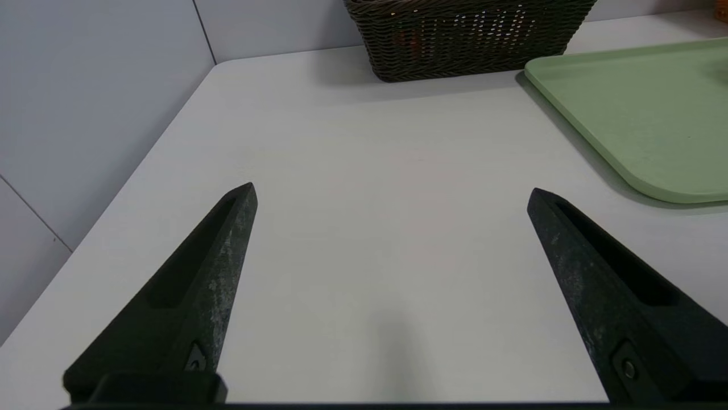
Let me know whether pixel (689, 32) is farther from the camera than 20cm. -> yes
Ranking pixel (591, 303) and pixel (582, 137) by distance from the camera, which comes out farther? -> pixel (582, 137)
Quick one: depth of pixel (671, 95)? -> 35.9cm
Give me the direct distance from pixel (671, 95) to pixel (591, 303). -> 39.1cm
